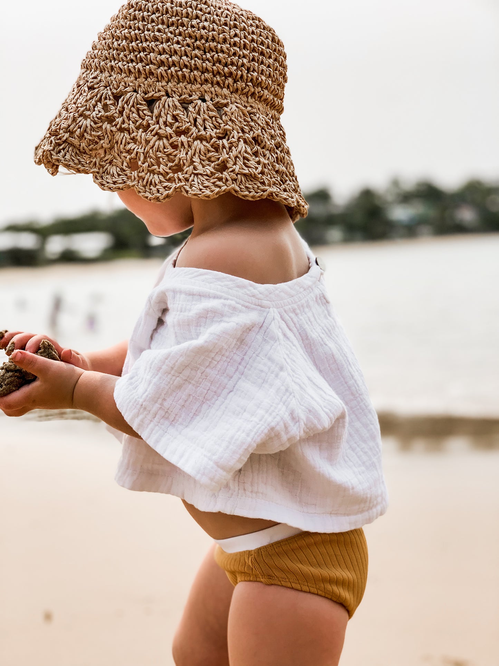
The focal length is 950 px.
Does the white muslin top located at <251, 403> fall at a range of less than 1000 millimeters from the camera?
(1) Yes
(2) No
(1)
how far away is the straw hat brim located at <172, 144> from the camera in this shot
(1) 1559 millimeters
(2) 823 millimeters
(2)
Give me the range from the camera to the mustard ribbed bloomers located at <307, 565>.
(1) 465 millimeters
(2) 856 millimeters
(2)
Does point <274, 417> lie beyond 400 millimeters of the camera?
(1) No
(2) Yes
(2)
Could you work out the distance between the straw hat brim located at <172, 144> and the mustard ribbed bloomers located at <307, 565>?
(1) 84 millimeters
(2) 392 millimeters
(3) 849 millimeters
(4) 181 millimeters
(2)
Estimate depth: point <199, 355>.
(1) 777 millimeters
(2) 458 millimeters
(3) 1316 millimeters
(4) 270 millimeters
(1)
